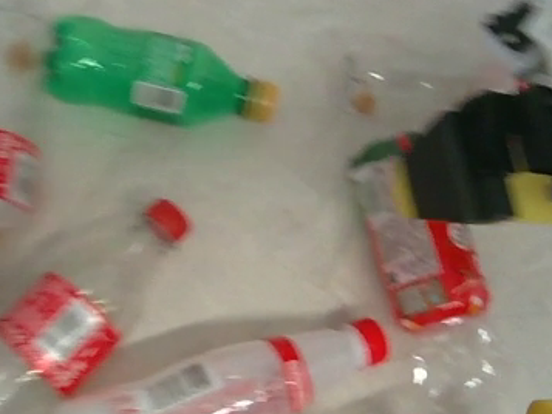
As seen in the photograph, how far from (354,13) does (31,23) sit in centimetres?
26.5

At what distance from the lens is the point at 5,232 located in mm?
396

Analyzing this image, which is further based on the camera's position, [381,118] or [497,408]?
[381,118]

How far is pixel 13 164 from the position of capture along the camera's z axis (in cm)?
35.9

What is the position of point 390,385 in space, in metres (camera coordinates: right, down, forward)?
(0.073, 0.116, 0.405)

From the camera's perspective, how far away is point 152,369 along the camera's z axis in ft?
1.25

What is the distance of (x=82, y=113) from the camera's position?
1.442 ft

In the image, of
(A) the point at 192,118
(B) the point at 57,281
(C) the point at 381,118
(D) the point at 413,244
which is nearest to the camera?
(B) the point at 57,281

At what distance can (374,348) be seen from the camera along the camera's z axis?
1.255 feet

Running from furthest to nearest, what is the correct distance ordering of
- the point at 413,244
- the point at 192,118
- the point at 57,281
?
the point at 192,118
the point at 413,244
the point at 57,281

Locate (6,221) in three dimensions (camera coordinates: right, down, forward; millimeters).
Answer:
(-166, 9, 359)

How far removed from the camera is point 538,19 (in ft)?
1.12

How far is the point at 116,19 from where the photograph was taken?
476 millimetres

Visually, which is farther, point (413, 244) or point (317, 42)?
point (317, 42)

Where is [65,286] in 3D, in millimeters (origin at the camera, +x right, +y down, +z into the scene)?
(-118, 45, 330)

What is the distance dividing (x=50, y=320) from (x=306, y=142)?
23.2 centimetres

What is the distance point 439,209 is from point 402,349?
132 mm

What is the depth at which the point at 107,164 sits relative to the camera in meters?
0.43

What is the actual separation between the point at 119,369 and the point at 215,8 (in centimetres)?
29.7

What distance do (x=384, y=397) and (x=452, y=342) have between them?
0.06 metres

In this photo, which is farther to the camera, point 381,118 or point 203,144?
point 381,118

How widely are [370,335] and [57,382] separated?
0.618 ft

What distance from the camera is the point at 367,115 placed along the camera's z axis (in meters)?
0.48
